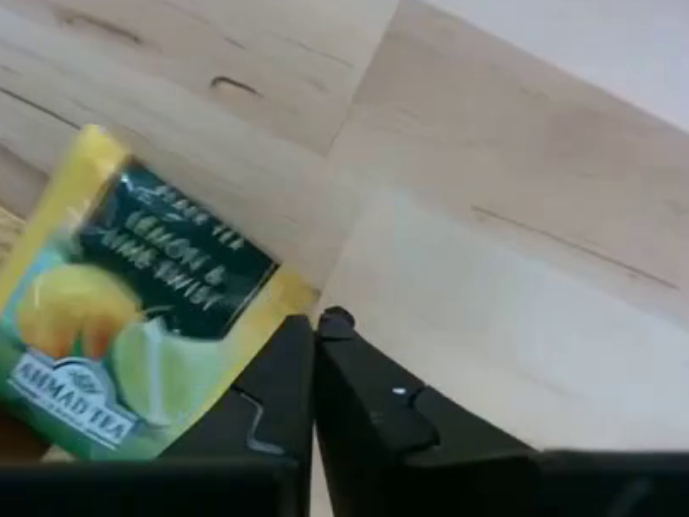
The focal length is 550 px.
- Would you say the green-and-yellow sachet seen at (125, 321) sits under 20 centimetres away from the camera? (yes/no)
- Yes.
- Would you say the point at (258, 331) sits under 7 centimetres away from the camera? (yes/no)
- No.
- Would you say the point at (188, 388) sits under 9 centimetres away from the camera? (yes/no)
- No.
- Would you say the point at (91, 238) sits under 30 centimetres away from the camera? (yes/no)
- Yes.
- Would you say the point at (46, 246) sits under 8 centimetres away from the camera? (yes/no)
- No.
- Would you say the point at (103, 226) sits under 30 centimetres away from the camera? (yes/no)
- Yes.
